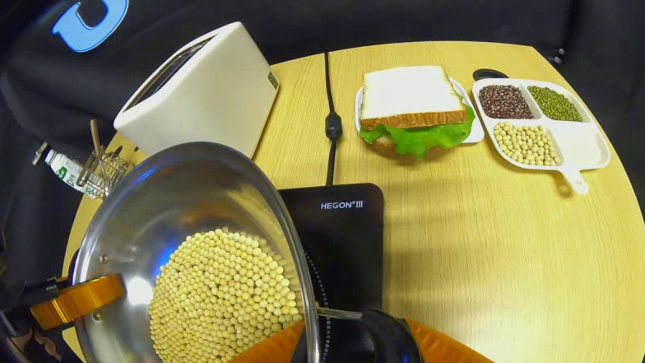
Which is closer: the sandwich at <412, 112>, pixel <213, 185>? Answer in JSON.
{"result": "pixel <213, 185>"}
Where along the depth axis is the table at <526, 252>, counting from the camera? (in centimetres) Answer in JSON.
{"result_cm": 17.1}
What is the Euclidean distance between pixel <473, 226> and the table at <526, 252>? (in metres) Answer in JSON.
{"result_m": 0.057}
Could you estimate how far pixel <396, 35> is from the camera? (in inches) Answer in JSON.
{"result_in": 21.6}
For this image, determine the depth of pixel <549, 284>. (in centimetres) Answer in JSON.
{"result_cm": 14.5}
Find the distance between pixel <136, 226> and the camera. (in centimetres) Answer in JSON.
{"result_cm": 21.4}
